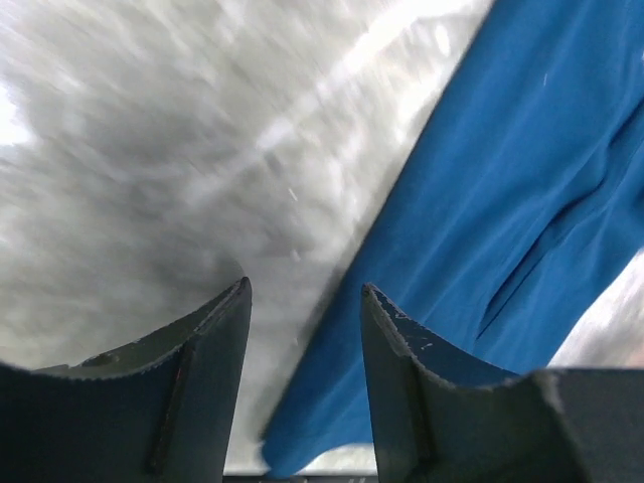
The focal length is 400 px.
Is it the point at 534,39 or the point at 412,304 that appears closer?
the point at 534,39

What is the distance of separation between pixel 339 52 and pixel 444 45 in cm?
4.5

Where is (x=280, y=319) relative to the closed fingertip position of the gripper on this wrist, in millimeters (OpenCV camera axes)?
(-11, 14, 18)

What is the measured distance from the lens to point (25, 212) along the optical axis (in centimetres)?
10.8

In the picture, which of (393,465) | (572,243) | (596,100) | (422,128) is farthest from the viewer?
(572,243)

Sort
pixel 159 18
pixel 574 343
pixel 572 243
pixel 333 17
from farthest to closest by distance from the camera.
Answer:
pixel 574 343 → pixel 572 243 → pixel 333 17 → pixel 159 18

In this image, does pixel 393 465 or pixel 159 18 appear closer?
pixel 393 465

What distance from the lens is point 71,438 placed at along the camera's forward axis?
0.163 feet

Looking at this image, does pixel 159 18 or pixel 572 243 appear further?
pixel 572 243

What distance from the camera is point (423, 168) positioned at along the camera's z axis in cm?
16.2

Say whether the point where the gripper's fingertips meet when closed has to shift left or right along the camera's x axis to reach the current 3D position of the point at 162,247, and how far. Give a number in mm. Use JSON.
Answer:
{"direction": "left", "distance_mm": 46}

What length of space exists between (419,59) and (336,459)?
0.720 feet

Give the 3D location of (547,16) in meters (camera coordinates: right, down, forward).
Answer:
(0.091, -0.091, 0.156)

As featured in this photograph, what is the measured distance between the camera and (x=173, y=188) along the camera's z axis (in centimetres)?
12.4

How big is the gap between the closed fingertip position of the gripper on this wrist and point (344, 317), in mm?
37

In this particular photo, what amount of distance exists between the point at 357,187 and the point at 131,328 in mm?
98

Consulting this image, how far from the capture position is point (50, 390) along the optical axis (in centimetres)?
4.4

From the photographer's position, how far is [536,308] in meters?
0.267

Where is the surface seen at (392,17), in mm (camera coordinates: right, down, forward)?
(25, -77, 132)

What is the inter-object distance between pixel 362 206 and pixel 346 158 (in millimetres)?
23

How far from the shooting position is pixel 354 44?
0.427 feet

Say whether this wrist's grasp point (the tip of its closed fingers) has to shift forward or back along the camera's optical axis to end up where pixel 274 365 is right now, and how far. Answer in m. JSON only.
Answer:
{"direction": "forward", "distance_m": 0.028}

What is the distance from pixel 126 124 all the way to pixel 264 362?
0.365ft

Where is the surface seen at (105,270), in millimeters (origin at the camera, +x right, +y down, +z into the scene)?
(-69, 8, 125)

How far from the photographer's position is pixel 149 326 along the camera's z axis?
0.460ft

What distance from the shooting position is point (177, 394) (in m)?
0.075

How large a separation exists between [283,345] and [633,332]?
395mm
